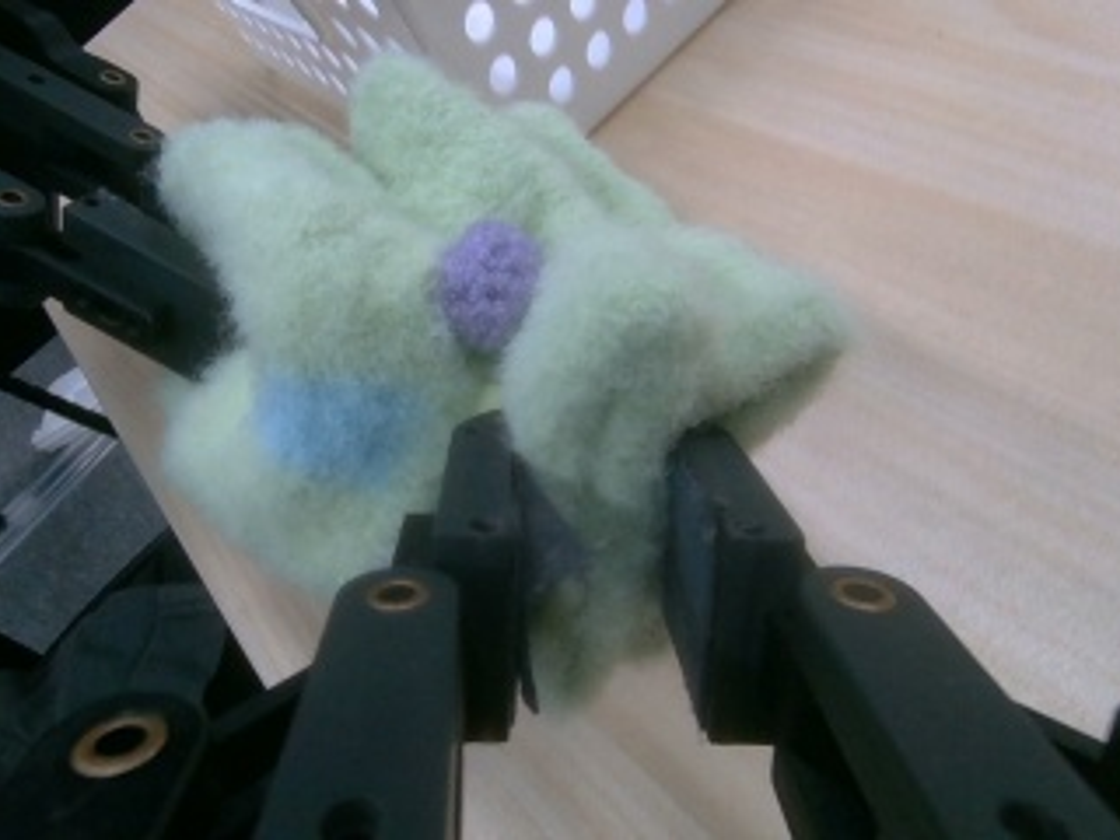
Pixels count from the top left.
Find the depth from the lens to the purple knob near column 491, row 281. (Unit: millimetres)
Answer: 93 millimetres.
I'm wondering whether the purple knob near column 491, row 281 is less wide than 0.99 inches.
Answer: Yep.
